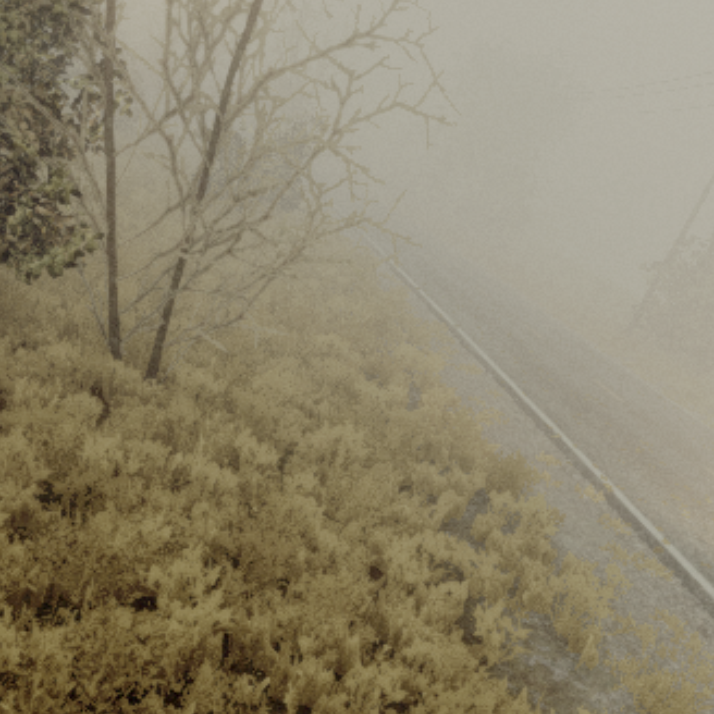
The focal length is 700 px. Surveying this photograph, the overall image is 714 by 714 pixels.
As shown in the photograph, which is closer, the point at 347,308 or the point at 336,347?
the point at 336,347

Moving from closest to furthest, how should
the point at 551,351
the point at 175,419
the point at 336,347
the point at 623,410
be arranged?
the point at 175,419, the point at 336,347, the point at 623,410, the point at 551,351

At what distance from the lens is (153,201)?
19.3 m

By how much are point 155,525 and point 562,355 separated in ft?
53.4

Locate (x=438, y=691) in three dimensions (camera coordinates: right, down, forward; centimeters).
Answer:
(57, 232, 460)

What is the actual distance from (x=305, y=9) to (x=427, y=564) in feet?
107

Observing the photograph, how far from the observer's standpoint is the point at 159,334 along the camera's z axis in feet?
28.5

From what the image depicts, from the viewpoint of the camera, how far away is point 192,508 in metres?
6.33

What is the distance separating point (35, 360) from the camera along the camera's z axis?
8.16m

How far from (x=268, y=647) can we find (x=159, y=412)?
363cm

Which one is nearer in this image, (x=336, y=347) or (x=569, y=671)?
(x=569, y=671)

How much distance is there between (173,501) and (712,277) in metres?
26.2

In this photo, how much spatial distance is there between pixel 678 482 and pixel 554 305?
74.5 feet

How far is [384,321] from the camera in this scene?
15742 mm

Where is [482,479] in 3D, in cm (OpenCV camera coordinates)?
(160, 157, 857)

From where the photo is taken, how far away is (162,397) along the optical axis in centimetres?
864

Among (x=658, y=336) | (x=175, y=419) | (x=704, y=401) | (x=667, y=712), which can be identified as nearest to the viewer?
(x=667, y=712)

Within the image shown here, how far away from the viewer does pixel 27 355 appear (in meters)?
8.20

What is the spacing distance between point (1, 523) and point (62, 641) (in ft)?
4.11

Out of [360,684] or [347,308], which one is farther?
[347,308]
